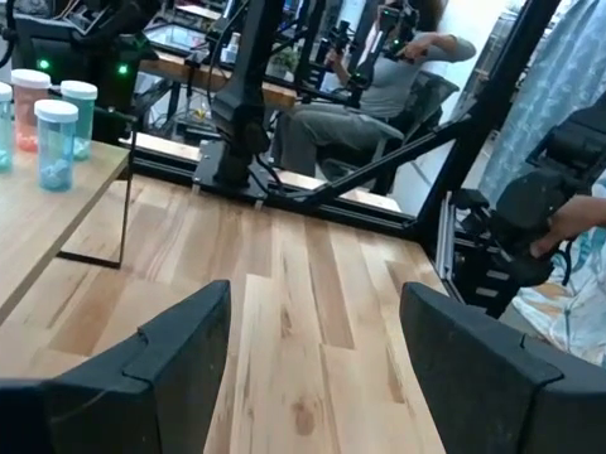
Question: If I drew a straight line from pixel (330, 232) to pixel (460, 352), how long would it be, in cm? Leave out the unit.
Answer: 62.4

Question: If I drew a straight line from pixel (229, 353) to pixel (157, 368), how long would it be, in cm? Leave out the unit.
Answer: 36.7

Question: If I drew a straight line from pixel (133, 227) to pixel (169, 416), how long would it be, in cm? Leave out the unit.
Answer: 52.1

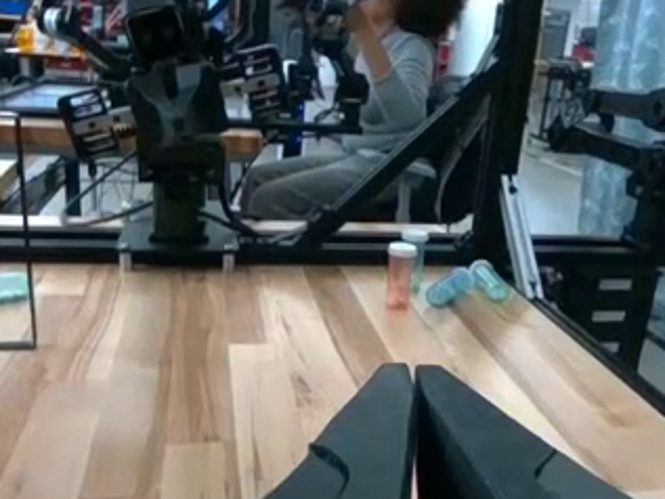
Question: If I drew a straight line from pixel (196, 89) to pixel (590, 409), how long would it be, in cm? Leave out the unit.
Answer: 43.8

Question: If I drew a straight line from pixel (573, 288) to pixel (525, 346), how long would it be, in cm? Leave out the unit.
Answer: 28.0

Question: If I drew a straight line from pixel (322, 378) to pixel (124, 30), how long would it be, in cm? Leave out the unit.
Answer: 37.7

